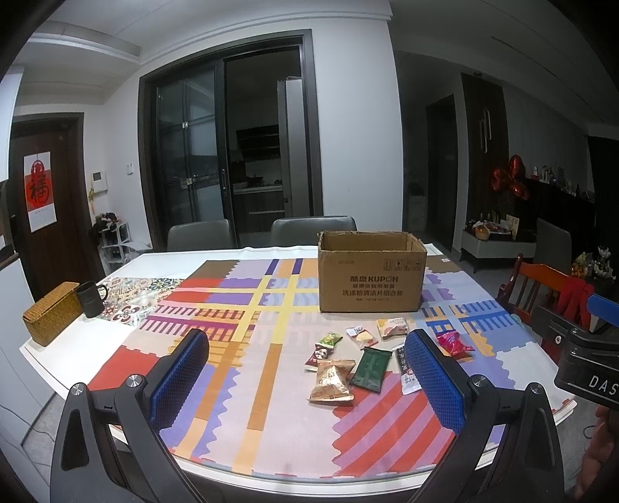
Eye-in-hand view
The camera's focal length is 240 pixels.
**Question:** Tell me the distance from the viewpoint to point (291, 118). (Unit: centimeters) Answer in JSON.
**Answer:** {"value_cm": 162.3}

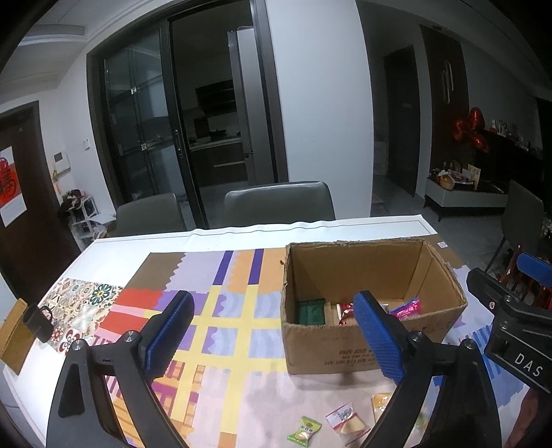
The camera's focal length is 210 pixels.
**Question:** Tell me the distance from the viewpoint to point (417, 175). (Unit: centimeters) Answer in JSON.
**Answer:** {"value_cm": 223.7}

